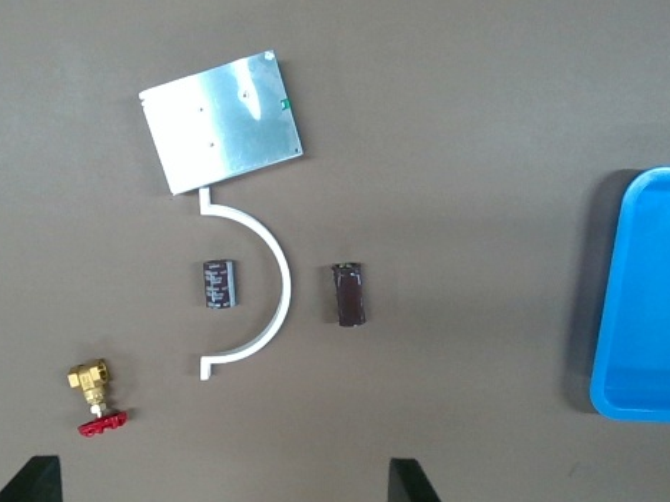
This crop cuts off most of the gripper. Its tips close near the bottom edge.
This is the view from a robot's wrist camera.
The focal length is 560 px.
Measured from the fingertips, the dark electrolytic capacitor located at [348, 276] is 16 inches away.
